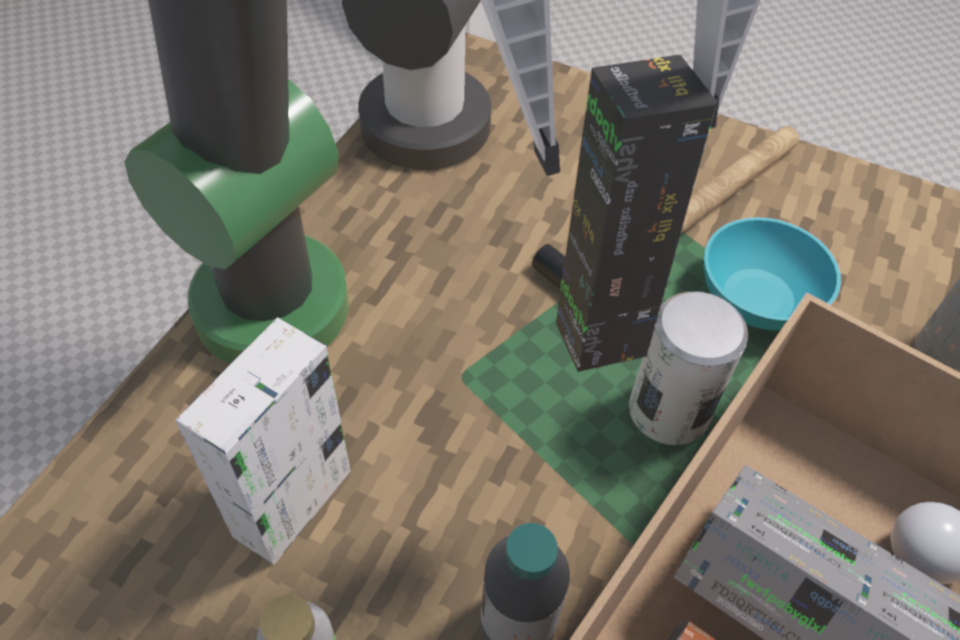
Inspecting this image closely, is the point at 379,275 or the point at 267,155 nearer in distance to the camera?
the point at 267,155

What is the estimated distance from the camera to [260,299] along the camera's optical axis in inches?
27.39

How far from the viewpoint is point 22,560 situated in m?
0.627

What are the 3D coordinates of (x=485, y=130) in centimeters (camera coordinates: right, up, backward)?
(0.6, 19.4, -89.0)

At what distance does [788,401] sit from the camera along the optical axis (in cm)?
72.4

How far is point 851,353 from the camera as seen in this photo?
2.124 ft

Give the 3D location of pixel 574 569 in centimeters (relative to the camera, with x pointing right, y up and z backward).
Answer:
(6.9, -18.3, -63.5)

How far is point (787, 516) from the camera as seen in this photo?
58.7 centimetres

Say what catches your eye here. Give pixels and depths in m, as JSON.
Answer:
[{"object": "bottle", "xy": [524, 585], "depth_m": 0.512}, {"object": "can", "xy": [687, 367], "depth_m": 0.610}]

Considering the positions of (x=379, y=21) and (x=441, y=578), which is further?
(x=379, y=21)

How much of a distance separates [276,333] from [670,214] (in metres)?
0.261

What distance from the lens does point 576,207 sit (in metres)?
0.443

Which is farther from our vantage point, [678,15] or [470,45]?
[678,15]

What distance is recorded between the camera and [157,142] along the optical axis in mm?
576

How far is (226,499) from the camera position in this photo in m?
0.571

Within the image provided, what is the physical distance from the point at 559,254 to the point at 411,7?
0.249m

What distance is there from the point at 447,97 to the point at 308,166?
0.268 meters

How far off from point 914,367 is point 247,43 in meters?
0.498
